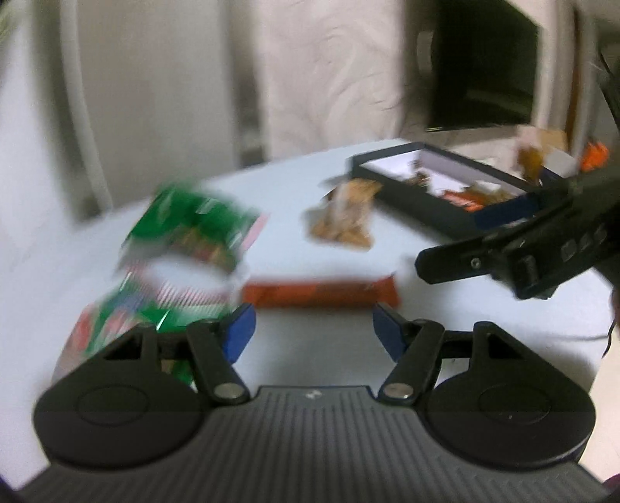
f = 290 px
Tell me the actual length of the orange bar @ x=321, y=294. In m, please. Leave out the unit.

0.118

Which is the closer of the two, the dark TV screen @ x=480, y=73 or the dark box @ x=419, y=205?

dark box

